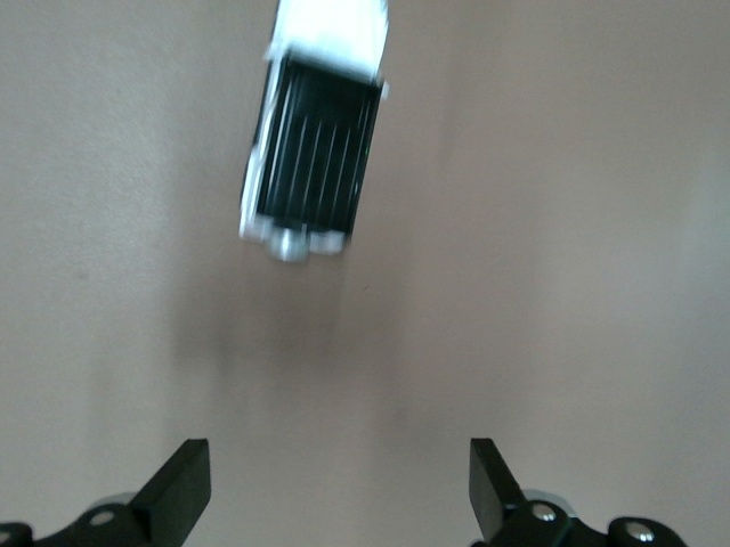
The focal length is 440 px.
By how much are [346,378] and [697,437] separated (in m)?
0.31

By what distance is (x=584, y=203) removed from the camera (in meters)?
0.29

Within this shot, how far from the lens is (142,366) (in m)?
0.22

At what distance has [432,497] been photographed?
11.32 inches

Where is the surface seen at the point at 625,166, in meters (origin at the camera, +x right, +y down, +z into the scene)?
(0.173, -0.075, 0.294)

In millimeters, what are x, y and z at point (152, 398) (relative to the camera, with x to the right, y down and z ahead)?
(-111, 61, 225)

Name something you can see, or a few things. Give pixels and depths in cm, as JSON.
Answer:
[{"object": "jeep toy", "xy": [314, 158], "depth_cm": 16.9}]

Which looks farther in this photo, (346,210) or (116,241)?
(116,241)

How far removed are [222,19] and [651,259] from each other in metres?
0.31

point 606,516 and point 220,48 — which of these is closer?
point 220,48

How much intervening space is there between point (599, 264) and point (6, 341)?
34.1 centimetres

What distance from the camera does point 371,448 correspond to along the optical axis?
26.8 centimetres

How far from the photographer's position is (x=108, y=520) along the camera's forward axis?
0.10 meters

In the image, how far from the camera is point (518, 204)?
27.3 cm

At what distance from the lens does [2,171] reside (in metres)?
0.19

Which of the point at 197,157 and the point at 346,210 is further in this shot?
the point at 197,157

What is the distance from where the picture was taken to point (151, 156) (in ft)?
0.68
